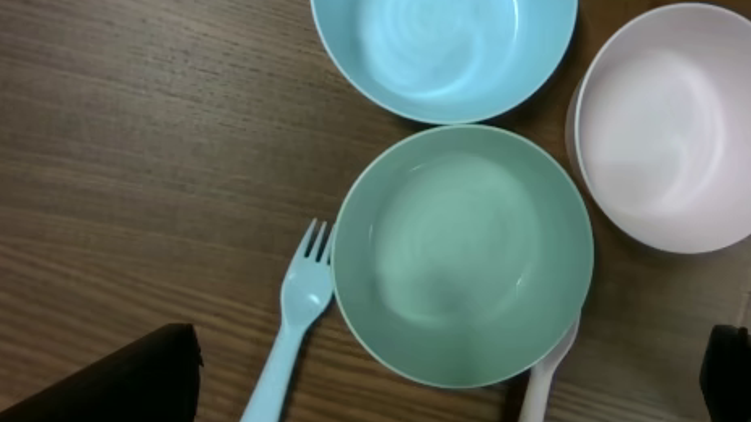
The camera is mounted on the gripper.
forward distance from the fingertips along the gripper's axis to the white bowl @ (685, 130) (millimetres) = 204
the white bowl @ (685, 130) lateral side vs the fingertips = right
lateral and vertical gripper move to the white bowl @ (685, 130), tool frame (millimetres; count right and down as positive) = 131, 40
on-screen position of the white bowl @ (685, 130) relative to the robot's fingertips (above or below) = above
